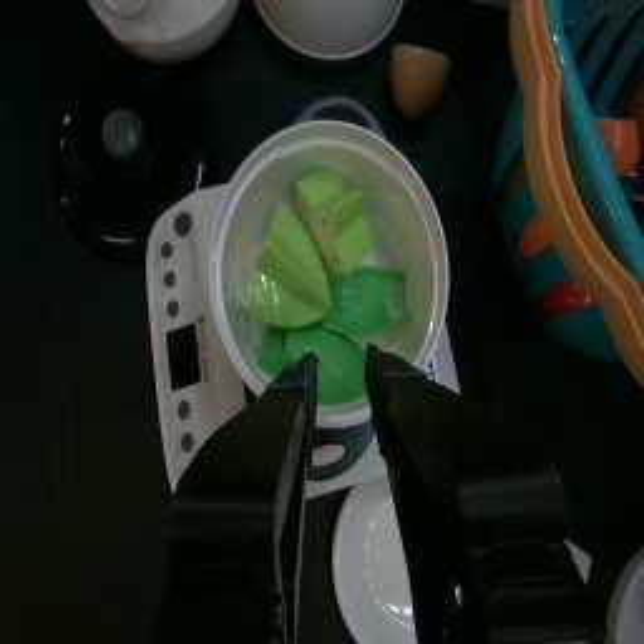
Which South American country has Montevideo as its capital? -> Uruguay
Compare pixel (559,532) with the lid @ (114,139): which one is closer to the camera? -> Pixel (559,532)
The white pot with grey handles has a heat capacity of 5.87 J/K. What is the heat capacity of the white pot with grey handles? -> The white pot's heat capacity is 5.87 J/K.
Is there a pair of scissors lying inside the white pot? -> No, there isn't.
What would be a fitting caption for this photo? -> Toy vegetables in a white pot
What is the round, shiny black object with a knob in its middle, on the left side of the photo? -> It is a lid for a pot.
